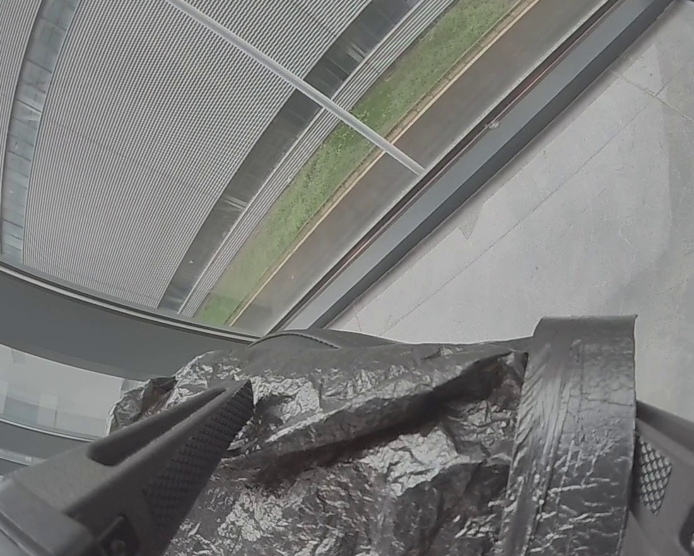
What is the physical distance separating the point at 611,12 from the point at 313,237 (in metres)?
0.831

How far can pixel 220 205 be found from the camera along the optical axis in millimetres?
649

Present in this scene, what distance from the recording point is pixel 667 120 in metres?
0.340

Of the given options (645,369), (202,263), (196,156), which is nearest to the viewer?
(645,369)

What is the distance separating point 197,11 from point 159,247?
0.494 metres

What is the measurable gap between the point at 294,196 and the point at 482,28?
495 millimetres

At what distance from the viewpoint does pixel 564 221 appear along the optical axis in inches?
18.74

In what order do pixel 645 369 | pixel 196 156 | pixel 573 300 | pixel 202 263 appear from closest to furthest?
pixel 645 369 < pixel 573 300 < pixel 196 156 < pixel 202 263

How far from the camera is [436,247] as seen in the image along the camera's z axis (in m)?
0.685

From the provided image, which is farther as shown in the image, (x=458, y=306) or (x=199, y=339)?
(x=199, y=339)

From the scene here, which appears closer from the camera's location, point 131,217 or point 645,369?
point 645,369

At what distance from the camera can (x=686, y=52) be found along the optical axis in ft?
0.984

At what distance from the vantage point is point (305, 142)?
0.579 m

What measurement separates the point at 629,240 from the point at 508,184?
0.260 meters

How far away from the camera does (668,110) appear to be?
33.9cm

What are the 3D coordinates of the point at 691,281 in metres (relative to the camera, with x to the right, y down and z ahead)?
(0.469, 0.028, 0.305)

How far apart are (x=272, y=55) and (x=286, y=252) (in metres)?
0.448

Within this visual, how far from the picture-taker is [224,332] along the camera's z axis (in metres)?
0.972

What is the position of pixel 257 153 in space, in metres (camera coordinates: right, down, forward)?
(-0.171, -0.225, 0.578)

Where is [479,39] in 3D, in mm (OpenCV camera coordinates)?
(232, -430, 462)

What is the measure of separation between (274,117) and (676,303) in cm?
70.3

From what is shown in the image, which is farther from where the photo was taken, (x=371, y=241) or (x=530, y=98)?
(x=371, y=241)

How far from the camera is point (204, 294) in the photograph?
0.843 m
